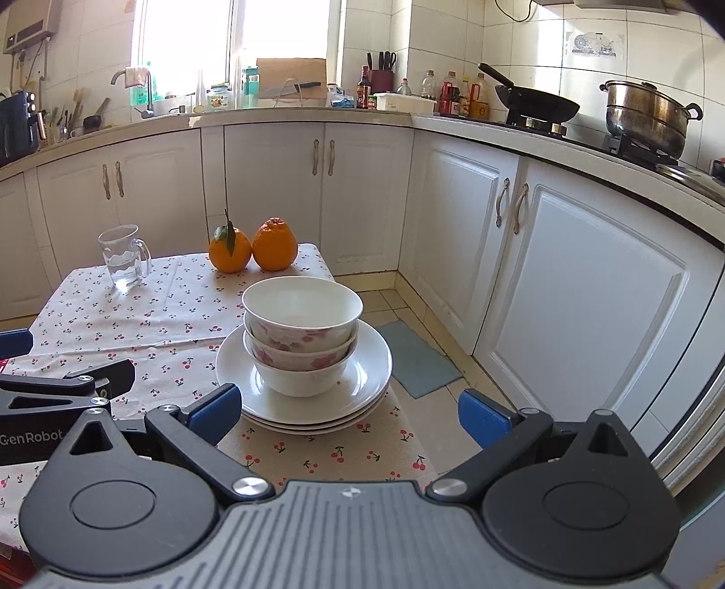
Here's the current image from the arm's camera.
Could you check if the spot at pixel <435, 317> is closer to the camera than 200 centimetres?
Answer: Yes
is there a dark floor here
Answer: No
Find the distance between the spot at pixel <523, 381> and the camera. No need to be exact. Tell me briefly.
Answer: It's roughly 89 centimetres from the lens.
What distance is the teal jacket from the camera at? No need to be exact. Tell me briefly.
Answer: I don't see any teal jacket in this image.
